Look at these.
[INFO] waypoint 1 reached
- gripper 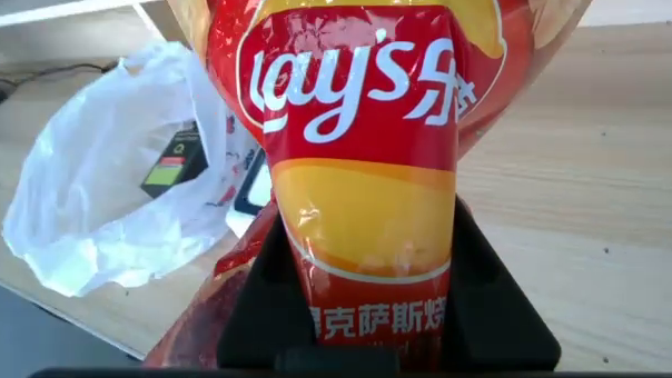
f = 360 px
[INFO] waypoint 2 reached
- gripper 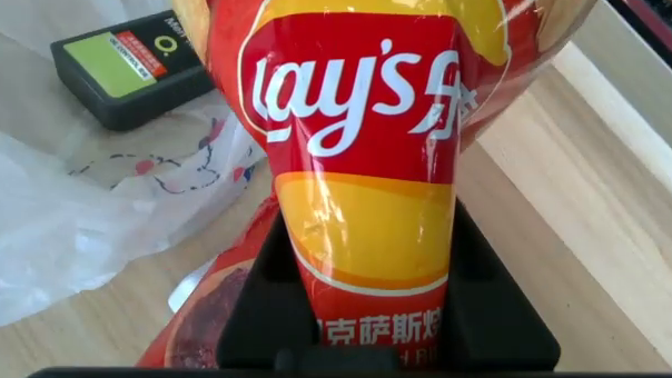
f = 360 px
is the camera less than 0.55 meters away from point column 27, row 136 Yes.
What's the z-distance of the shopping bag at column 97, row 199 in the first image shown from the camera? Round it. I'd say 0.48 meters.
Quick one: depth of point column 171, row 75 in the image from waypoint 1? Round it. Depth: 0.50 meters.
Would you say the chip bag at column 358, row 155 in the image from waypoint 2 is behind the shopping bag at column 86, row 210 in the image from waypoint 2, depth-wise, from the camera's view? No.
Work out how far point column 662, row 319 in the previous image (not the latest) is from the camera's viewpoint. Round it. I'd estimate 0.25 meters.
